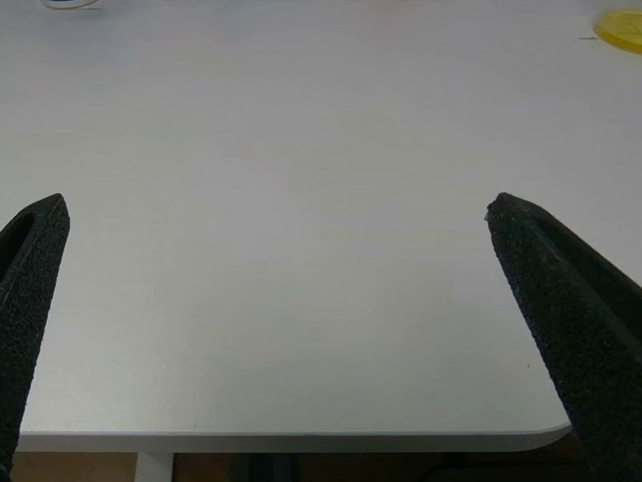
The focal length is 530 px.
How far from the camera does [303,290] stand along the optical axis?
11.39 inches

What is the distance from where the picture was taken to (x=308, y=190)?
342 millimetres

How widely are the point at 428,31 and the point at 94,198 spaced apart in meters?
0.329

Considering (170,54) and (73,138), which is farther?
(170,54)

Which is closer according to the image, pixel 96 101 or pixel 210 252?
pixel 210 252

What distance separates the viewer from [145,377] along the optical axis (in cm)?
24.6

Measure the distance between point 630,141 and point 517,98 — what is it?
0.264 feet

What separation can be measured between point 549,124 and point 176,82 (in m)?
0.281

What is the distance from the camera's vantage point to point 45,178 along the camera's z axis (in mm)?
330

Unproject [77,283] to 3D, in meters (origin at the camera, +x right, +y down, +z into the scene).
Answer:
(-0.134, 0.024, 0.277)

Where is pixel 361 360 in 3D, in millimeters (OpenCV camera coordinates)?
(18, 57, 264)

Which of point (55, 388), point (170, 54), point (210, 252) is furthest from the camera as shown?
point (170, 54)

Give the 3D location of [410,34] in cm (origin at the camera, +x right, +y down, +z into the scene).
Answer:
(7.7, -18.3, 48.1)

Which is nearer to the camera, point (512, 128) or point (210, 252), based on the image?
point (210, 252)

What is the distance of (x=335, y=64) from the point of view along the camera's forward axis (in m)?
0.440

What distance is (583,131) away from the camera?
1.335 ft

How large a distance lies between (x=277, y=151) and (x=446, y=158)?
4.49 inches

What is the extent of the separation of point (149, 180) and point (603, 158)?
30.6 cm

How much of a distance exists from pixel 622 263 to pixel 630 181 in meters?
0.077

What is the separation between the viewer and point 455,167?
14.51 inches

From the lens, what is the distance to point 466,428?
0.248 meters

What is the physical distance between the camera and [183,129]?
373 mm

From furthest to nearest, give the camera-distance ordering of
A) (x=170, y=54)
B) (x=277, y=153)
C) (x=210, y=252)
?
(x=170, y=54) > (x=277, y=153) > (x=210, y=252)
